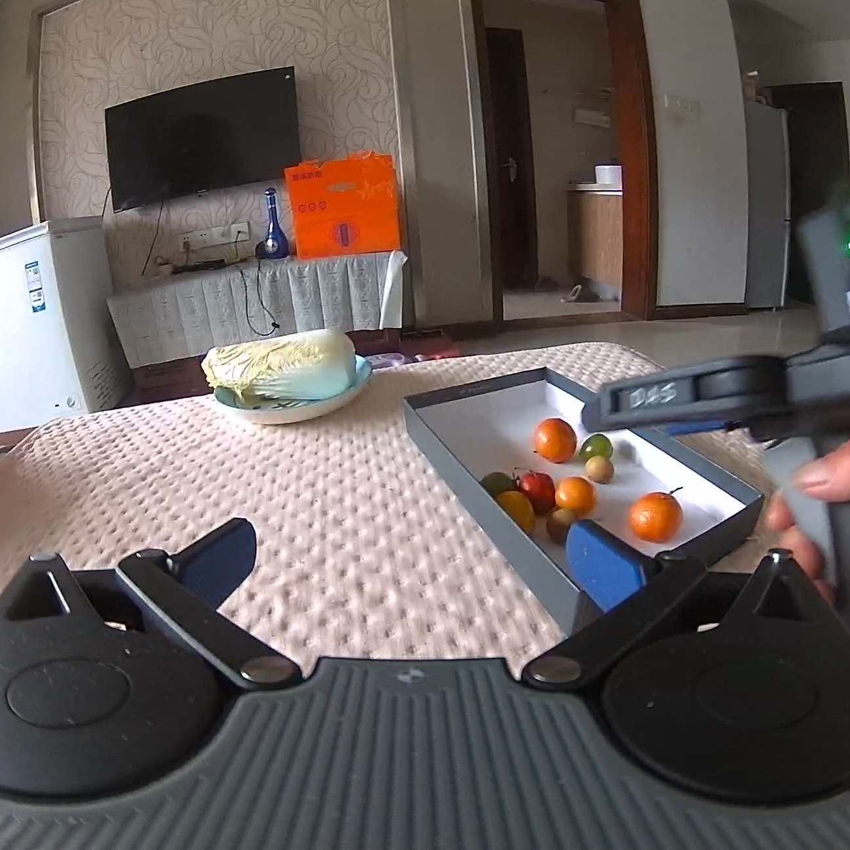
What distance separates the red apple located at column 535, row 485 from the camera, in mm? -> 354 millimeters
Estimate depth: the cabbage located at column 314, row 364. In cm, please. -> 56.5 centimeters
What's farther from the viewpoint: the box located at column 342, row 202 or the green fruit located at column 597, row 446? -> the box
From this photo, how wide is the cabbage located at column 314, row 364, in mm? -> 77 millimeters
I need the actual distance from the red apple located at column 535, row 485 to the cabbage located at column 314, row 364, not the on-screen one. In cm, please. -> 31.6 centimeters
